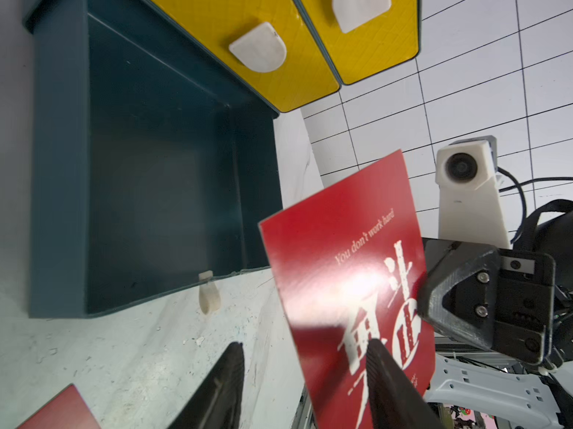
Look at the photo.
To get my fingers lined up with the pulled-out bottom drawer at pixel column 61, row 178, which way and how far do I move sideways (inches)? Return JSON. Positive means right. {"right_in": -5}
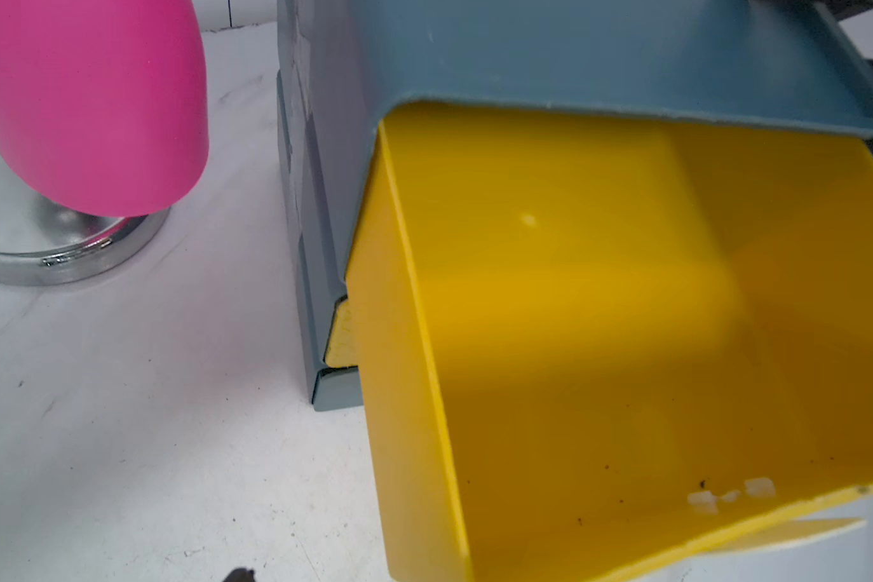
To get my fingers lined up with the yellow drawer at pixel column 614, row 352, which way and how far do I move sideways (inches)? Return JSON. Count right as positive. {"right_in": 4}
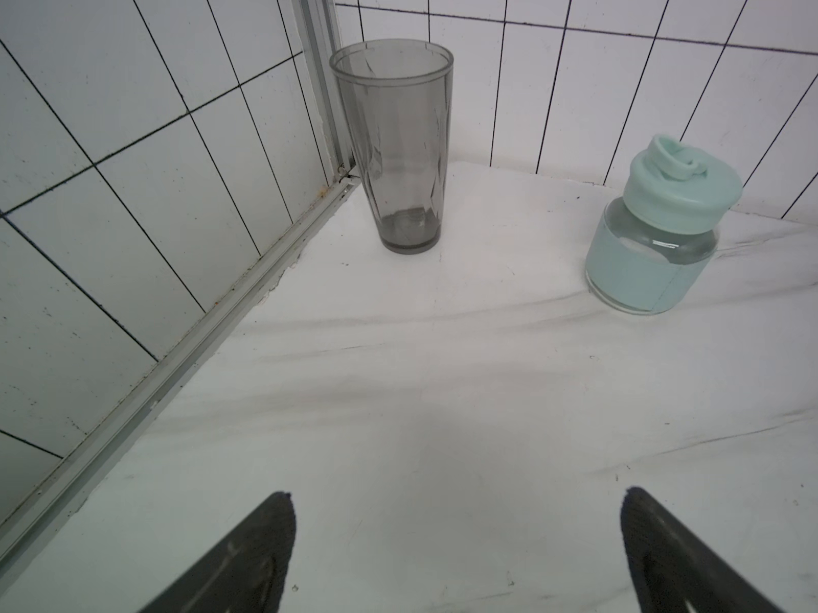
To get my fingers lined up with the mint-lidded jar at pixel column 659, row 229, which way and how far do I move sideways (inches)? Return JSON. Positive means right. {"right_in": 5}
